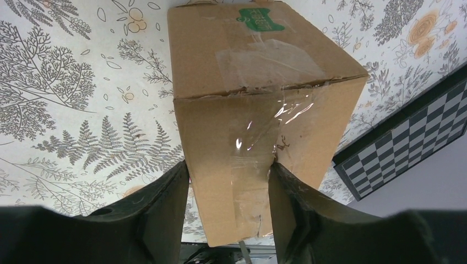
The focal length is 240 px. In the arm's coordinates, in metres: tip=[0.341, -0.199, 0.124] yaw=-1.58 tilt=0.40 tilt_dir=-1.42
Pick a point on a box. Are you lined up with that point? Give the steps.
Box: at (270, 82)
Spot straight below the gripper: (231, 164)
Gap right in the image ≈ 0.017 m
Gap up in the image ≈ 0.060 m
Image right, in the arm's axes = (cos(yaw), sin(yaw)) = (cos(-1.58), sin(-1.58)) = (-0.009, -1.000)
Image up, in the arm's axes = (-sin(yaw), cos(yaw)) = (1.000, -0.009)
Move = gap right × image right + gap up × image up = 0.017 × (-0.009, -1.000) + 0.060 × (1.000, -0.009) = (0.060, -0.018) m
New position = tip + move = (0.341, -0.199) + (0.060, -0.018) = (0.401, -0.217) m
Length of the move = √(0.060² + (-0.018)²) = 0.063 m
Lined up (within 0.02 m)? 0.063 ≥ 0.02, so no
